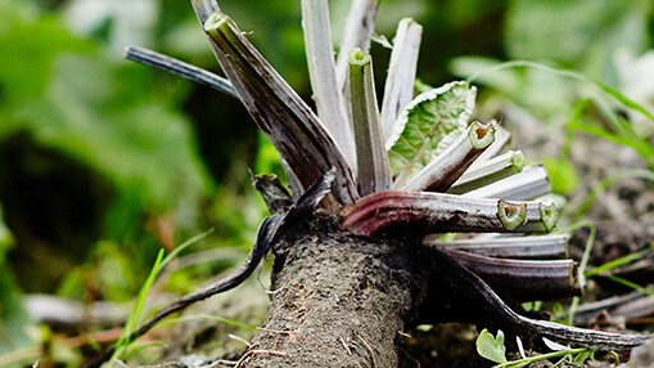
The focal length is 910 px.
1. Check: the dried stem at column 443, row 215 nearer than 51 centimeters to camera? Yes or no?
yes
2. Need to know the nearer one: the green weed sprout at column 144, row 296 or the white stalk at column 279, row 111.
the white stalk
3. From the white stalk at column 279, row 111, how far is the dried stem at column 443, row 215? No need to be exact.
about 7 centimeters
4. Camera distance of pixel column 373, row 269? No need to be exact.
about 33 centimeters
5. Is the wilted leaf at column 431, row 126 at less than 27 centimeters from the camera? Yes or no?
no
